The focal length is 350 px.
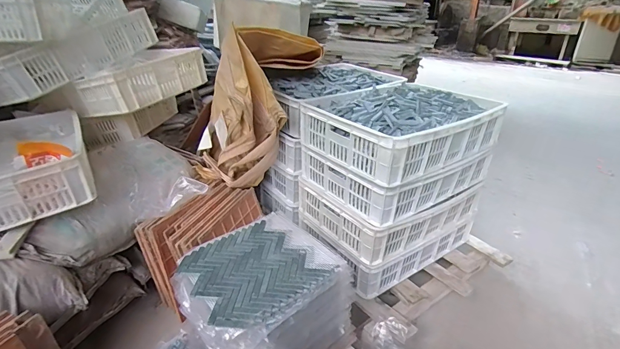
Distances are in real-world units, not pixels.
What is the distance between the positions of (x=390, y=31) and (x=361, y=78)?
1.258m

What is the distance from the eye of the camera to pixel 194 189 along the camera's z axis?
3.826ft

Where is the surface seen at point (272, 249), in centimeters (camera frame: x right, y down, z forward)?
(-10.1, 20.0, 93.9)

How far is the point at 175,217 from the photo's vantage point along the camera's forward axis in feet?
3.549

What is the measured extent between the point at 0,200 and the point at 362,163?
0.859m

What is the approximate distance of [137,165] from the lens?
113.7 centimetres

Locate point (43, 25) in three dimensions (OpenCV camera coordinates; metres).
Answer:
(-0.664, -0.370, 0.872)

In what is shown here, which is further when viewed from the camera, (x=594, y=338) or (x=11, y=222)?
(x=594, y=338)

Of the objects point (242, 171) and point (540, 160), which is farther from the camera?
point (540, 160)

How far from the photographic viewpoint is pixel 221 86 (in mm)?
1219

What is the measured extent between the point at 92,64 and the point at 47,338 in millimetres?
756

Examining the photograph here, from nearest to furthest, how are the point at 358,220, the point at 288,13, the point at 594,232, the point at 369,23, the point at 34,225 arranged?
the point at 34,225, the point at 358,220, the point at 288,13, the point at 594,232, the point at 369,23

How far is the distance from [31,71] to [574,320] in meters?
1.818

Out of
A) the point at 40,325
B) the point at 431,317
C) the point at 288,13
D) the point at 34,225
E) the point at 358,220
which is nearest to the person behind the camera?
the point at 40,325

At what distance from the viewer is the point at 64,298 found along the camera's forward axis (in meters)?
0.838

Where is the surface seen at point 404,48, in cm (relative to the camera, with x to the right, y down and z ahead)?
(68.7, -92.1, 255.8)

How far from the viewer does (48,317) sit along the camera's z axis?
80.6 centimetres

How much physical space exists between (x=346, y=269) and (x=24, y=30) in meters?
0.948

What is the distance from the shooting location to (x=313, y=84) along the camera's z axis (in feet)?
4.285

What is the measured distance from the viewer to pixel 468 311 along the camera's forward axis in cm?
125.5

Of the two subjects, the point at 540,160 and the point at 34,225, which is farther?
the point at 540,160

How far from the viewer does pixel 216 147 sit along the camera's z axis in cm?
145.3

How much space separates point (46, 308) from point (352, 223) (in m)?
0.827
